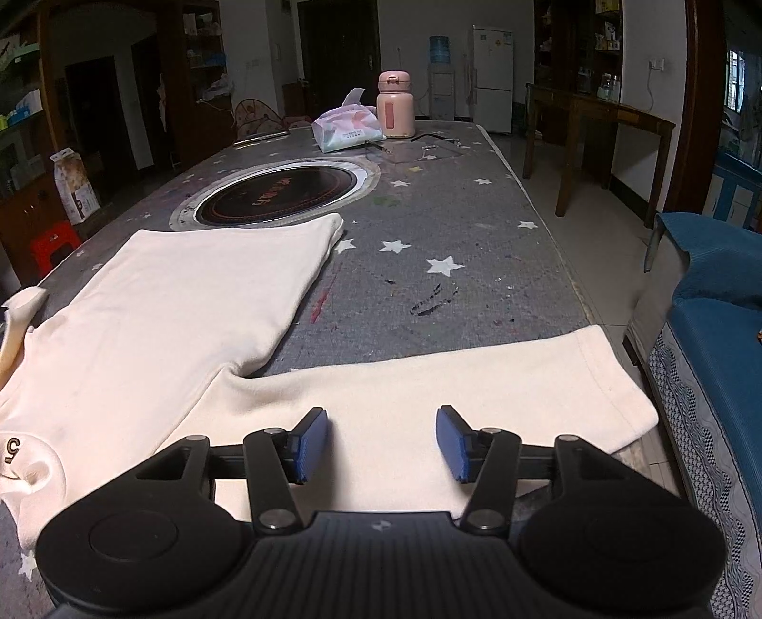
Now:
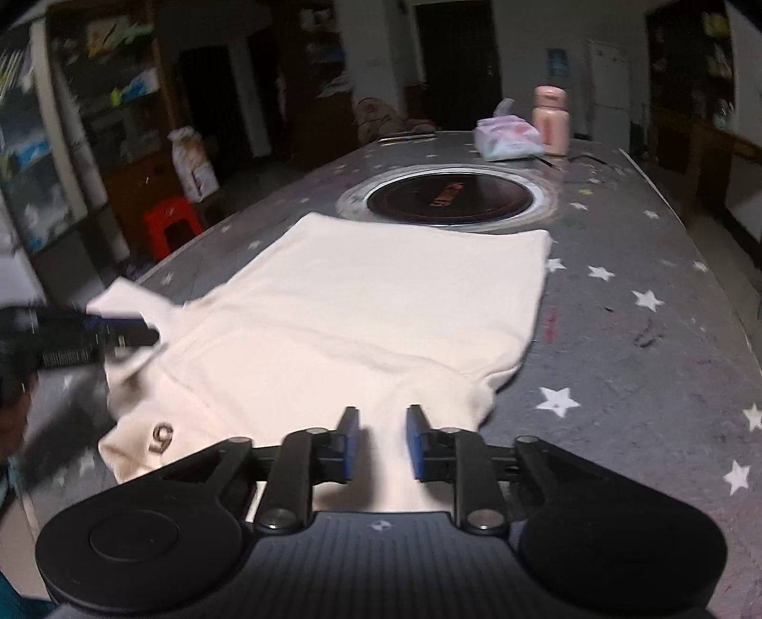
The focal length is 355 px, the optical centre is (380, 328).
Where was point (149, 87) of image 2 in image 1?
[33, 109]
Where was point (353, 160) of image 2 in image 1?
[203, 168]
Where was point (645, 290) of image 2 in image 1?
[444, 256]
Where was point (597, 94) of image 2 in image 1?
[479, 78]
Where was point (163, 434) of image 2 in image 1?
[13, 446]
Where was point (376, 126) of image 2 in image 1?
[254, 127]
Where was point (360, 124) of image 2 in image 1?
[239, 126]
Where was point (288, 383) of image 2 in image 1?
[92, 388]
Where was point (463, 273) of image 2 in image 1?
[247, 267]
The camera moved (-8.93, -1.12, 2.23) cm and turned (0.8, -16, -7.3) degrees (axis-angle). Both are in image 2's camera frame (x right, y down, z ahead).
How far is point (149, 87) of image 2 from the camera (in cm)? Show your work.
Same point in image 1: (33, 109)
Lens distortion: too large to triangulate
Depth ~ 154.1 cm
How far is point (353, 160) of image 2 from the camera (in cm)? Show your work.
Same point in image 1: (203, 168)
Lens distortion: too large to triangulate
Depth ~ 72.7 cm
